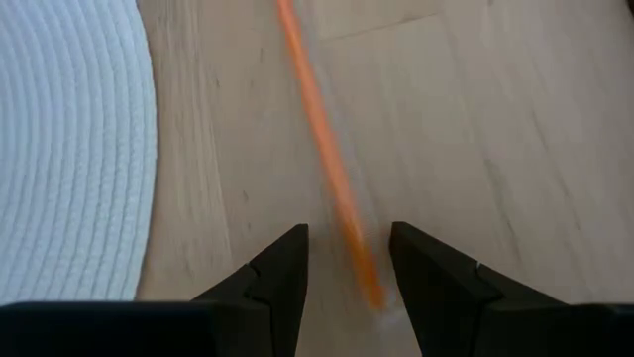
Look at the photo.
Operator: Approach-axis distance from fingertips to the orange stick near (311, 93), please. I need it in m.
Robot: about 0.028 m
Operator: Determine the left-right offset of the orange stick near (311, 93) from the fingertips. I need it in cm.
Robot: left by 1.3 cm
